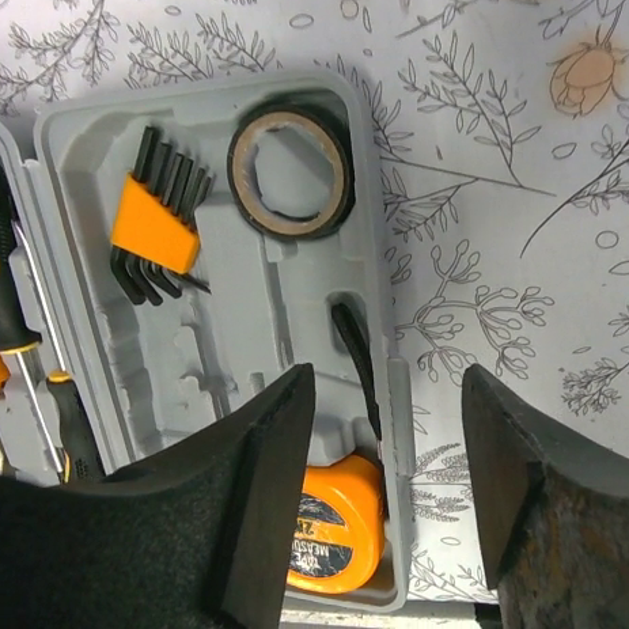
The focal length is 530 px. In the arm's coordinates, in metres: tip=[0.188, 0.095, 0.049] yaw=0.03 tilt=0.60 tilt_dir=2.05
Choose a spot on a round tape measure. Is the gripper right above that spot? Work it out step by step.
Round tape measure: pixel (337, 546)
Where the gripper would land: (424, 321)
Error right in the image ~ -0.026 m
Error up in the image ~ -0.085 m
Image right, in the arm's axes = (cos(yaw), sin(yaw)) = (cos(0.03), sin(0.03)) = (1.000, 0.030)
Image up, in the arm's axes = (-sin(yaw), cos(yaw)) = (-0.030, 1.000)
Move = error right * image right + error up * image up = -0.026 * (1.000, 0.030) + (-0.085) * (-0.030, 1.000) = (-0.023, -0.086) m
Target = tip + move = (0.188, 0.095) + (-0.023, -0.086) = (0.165, 0.009) m
Distance to move = sqrt((-0.023)**2 + (-0.086)**2) = 0.089 m
Lined up (within 0.02 m)? 0.089 >= 0.02, so no
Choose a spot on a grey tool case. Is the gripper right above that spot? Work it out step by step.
Grey tool case: pixel (159, 371)
Where the gripper would land: (424, 321)
Error right in the image ~ -0.110 m
Error up in the image ~ -0.031 m
Image right, in the arm's axes = (cos(yaw), sin(yaw)) = (cos(0.03), sin(0.03)) = (1.000, 0.030)
Image up, in the arm's axes = (-sin(yaw), cos(yaw)) = (-0.030, 1.000)
Move = error right * image right + error up * image up = -0.110 * (1.000, 0.030) + (-0.031) * (-0.030, 1.000) = (-0.109, -0.034) m
Target = tip + move = (0.188, 0.095) + (-0.109, -0.034) = (0.079, 0.061) m
Distance to move = sqrt((-0.109)**2 + (-0.034)**2) = 0.114 m
Lined up (within 0.02 m)? 0.114 >= 0.02, so no
